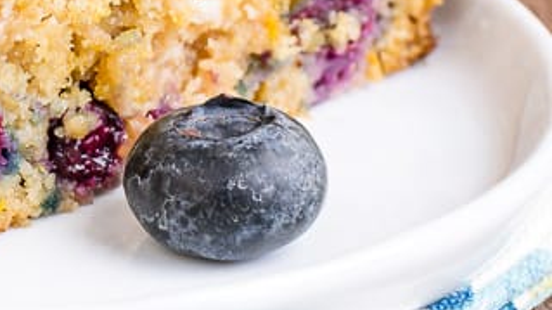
Q1. Who is nearer to the camera, the spot at pixel <494, 35> or the blueberry located at <225, 179>?
A1. the blueberry located at <225, 179>

Q2. Find the distance between the spot at pixel <118, 243> and the camera.
A2. 27.2 cm

Q3. Determine the distance from the spot at pixel <352, 87> to the blueberry located at <225, 179>.
A3. 4.8 cm

Q4. What distance is there between the spot at pixel <118, 243> and the spot at pixel <494, 35>?
A4. 5.3 cm

Q5. Find the distance between the spot at pixel <132, 40> and the camera.
A5. 28.9 cm

Q6. How far is the spot at pixel <352, 87> from where the picture was taken?
A6. 30.7 cm

